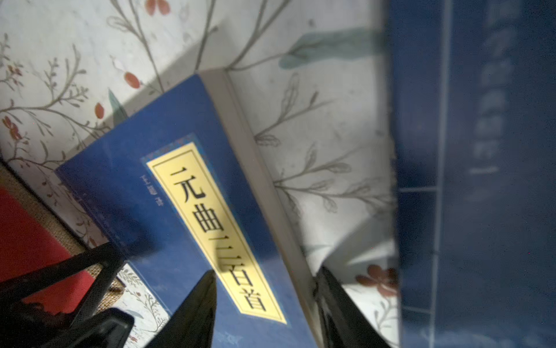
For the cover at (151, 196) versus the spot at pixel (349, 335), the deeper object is the cover at (151, 196).
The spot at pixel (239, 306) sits 10 centimeters from the camera.
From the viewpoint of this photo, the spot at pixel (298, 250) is 9 centimeters away.
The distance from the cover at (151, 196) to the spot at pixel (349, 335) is 9 centimeters.
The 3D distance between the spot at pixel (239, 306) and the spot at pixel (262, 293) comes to 2 centimeters.
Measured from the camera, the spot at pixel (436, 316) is 7 centimeters away.
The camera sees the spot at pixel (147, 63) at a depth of 8 centimeters.
